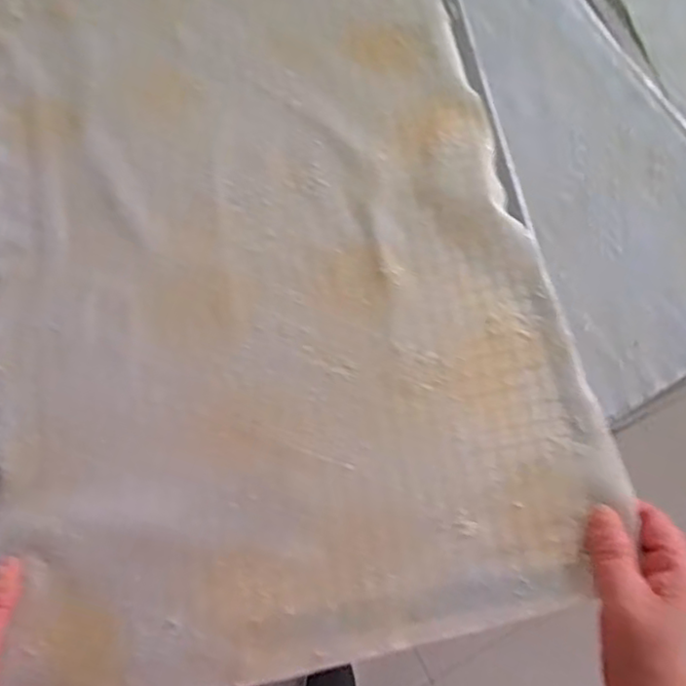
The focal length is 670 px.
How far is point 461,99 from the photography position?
50.7 centimetres

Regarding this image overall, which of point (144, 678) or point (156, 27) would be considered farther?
point (156, 27)

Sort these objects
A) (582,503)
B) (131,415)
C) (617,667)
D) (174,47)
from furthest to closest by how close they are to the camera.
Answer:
1. (174,47)
2. (131,415)
3. (582,503)
4. (617,667)

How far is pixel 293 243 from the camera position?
482 millimetres

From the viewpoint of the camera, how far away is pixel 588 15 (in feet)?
1.85

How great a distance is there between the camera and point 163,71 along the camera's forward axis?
54.3cm

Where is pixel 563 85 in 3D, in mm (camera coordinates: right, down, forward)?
(179, -210, 531)

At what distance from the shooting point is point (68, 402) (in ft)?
1.47

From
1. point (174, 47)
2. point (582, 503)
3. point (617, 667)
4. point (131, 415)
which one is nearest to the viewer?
point (617, 667)

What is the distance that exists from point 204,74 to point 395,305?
0.26 meters

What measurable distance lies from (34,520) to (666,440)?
4.095ft

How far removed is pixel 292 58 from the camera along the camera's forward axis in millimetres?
542

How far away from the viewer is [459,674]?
1245 millimetres

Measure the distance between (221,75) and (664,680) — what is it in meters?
0.51

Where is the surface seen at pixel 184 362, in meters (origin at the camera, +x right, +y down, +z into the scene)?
(-0.108, 0.012, 0.456)

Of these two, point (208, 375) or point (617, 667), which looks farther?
point (208, 375)

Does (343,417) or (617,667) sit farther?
(343,417)

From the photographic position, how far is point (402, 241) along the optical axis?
1.554 feet

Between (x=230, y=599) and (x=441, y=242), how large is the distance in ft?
0.88

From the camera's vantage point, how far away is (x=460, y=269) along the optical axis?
0.46m

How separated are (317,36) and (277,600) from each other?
1.419 feet

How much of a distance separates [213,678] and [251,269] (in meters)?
0.26

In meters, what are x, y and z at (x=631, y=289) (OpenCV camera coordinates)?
(0.214, -0.040, 0.493)
